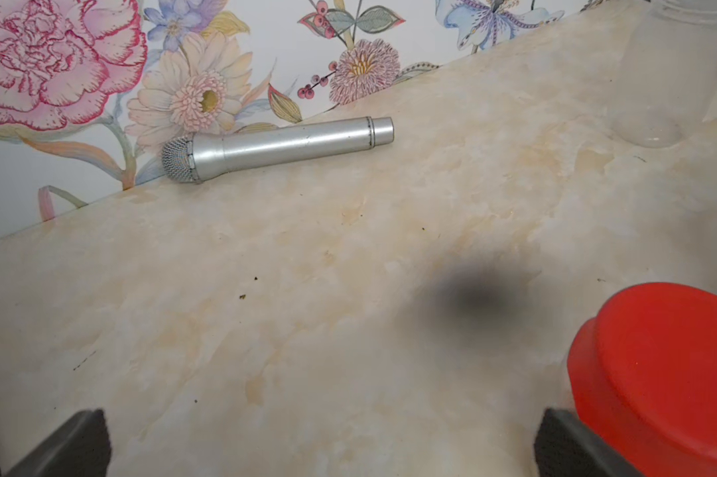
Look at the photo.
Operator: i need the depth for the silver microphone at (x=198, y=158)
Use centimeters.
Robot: 43.5
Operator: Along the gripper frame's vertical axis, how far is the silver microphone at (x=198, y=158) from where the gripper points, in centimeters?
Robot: 8.6 down
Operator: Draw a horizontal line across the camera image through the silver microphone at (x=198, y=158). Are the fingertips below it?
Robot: yes
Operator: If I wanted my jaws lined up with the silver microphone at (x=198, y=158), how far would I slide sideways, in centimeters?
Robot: 12.1 to the left
